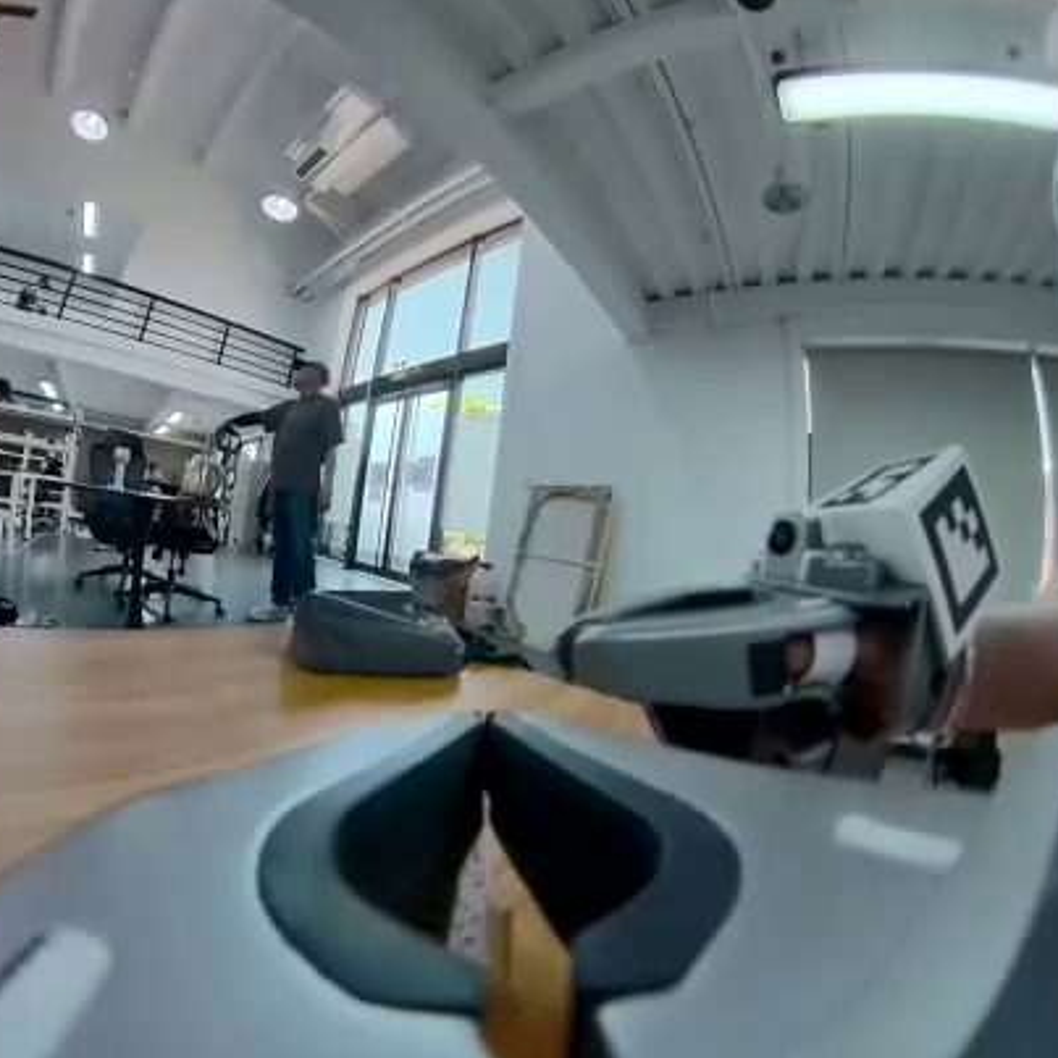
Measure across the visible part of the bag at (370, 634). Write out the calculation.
Actual size ≈ 29.7 cm
Endpoints: (290, 634), (455, 634)
Size in pixels = 455 - 290 = 165 px
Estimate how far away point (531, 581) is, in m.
3.03
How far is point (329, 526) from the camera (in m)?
5.29
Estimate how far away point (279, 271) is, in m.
5.39
